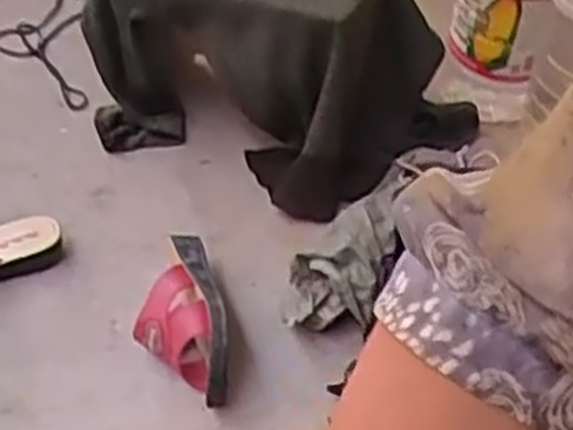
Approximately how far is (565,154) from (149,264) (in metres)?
0.898

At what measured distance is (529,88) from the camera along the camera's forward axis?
132.9 cm

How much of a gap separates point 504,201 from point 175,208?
3.213 ft

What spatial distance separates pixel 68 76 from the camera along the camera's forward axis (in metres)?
1.594

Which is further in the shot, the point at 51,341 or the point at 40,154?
the point at 40,154

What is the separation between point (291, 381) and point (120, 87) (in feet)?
2.039

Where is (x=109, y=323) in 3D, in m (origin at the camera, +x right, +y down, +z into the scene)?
(-0.201, 0.123, 1.070)

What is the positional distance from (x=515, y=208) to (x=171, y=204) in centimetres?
99.4

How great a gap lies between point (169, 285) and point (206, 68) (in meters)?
0.484

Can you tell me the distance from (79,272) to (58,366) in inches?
5.42

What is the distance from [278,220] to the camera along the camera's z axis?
1.226 m

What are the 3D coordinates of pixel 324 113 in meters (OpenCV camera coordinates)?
(0.048, -0.126, 1.155)

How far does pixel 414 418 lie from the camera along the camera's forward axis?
30.2cm

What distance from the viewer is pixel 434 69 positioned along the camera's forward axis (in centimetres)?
137.2

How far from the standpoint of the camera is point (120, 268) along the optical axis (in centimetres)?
112.6

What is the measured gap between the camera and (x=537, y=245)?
28.0 cm

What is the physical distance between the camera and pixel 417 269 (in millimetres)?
325

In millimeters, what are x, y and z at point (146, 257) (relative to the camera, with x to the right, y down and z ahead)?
(-172, 52, 1151)

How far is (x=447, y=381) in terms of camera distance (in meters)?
0.303

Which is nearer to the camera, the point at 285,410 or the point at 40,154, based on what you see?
the point at 285,410

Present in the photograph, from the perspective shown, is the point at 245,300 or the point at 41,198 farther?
the point at 41,198

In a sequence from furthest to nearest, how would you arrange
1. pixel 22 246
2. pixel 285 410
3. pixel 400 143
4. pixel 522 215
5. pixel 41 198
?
pixel 400 143, pixel 41 198, pixel 22 246, pixel 285 410, pixel 522 215

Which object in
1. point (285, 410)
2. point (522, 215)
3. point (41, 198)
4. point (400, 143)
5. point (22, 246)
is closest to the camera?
point (522, 215)
